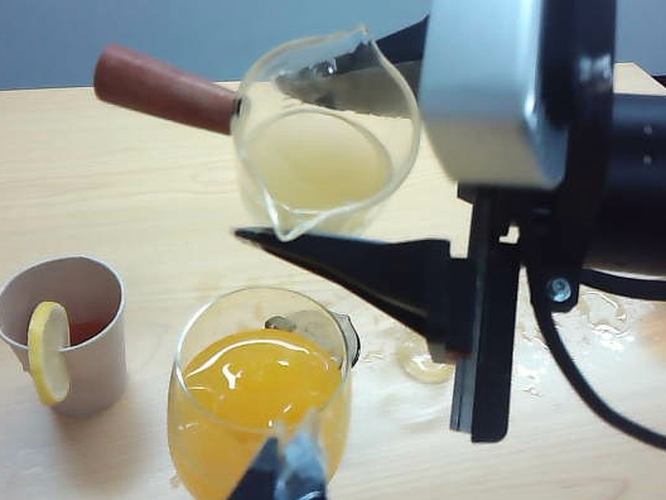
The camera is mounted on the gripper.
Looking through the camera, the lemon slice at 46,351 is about 308 mm away.
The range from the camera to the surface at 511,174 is 106 mm.
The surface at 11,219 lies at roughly 519 mm from the camera.
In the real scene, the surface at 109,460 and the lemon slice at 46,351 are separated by 110 mm, point to point.
